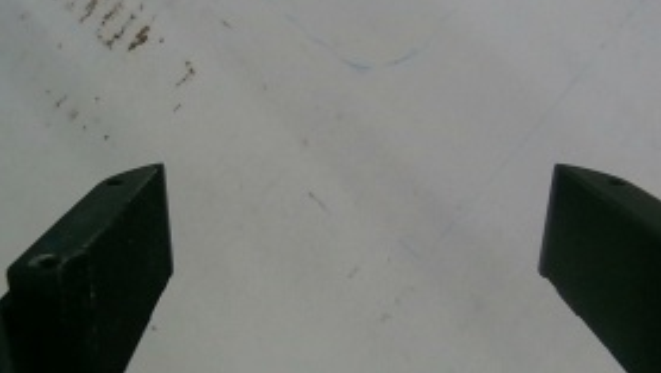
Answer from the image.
### Along the viewing direction, how far away is pixel (58, 127)?
a: 211.4cm
b: 53.6cm
c: 106.5cm
d: 27.0cm
d

### How far from the camera would you say pixel (112, 131) is?
a: 26.9cm
b: 40.8cm
c: 17.8cm
d: 61.9cm
a

### What depth would a depth sensor at the camera report for pixel (215, 115)?
a: 26.9cm
b: 17.0cm
a

### Is pixel (55, 65) or pixel (117, 212) the nearer one?
a: pixel (117, 212)
b: pixel (55, 65)
a

